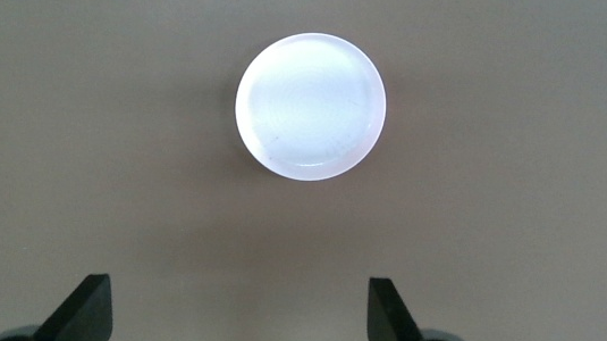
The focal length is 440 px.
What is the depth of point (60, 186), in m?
0.58
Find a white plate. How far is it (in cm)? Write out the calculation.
Pixel: (311, 105)
Edge pixels: (235, 106), (386, 106)
Size in the image = 386 - 235 = 151 px
Real size: about 18.6 cm
Depth = focal length * real size / size in the image = 440 * 18.6 / 151 = 54.2 cm
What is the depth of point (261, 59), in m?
0.53
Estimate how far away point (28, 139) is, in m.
0.56
